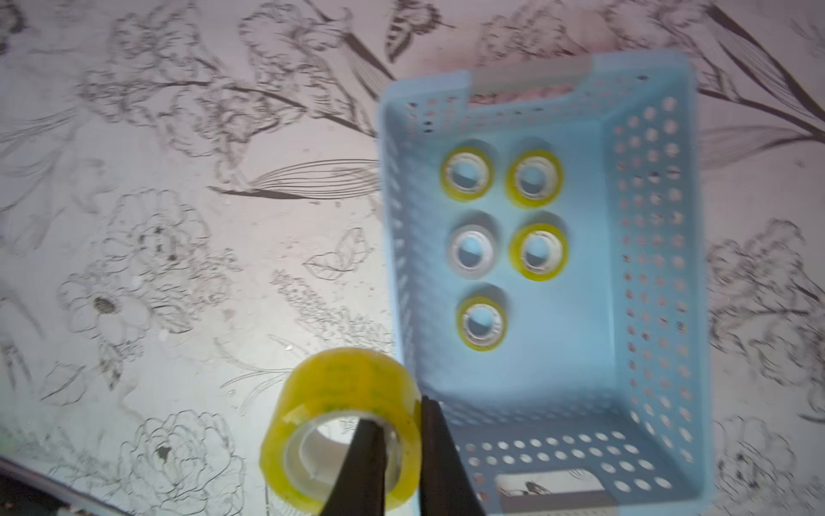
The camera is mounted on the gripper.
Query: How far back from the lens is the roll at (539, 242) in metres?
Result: 0.276 meters
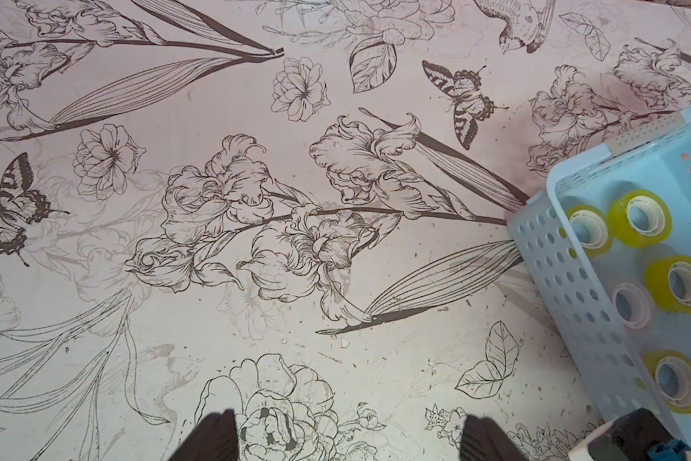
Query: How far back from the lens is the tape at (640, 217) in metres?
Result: 0.391 meters
